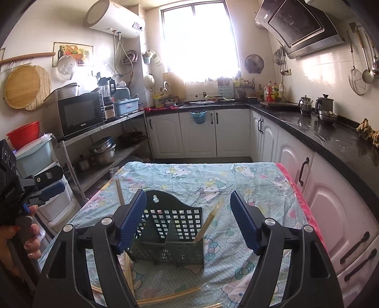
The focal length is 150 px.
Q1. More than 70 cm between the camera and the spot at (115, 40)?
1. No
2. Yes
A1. 2

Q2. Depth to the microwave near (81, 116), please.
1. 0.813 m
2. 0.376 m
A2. 1

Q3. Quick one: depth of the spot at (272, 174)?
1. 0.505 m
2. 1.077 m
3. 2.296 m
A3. 1

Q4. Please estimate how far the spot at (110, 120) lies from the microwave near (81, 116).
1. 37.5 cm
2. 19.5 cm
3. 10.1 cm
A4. 1

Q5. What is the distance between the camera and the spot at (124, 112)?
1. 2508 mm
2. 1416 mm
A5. 2

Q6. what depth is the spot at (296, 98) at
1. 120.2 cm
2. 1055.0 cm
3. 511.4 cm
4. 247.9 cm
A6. 1

